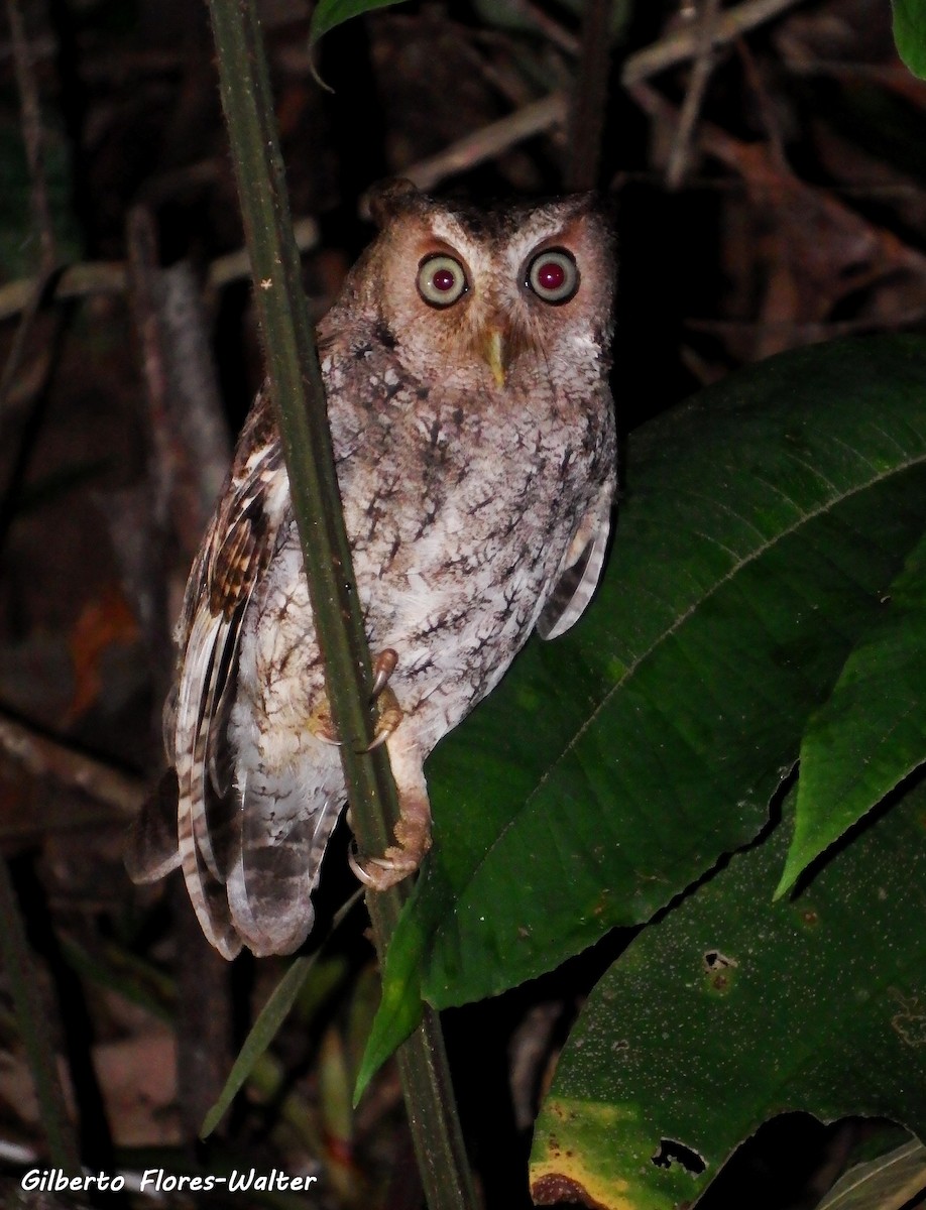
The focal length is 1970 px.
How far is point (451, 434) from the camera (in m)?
0.587
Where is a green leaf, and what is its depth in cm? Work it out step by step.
Location: (270, 1023)
Opposite edges: (200, 1135), (357, 890)
Apparent span = sqrt((357 - 200)^2 + (1135 - 890)^2) = 291 px
Physical span ≈ 7.7 cm
Depth = focal length * physical span / apparent span = 1970 * 7.7 / 291 = 52.1 cm
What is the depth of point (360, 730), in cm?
44.5
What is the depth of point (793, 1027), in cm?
50.9
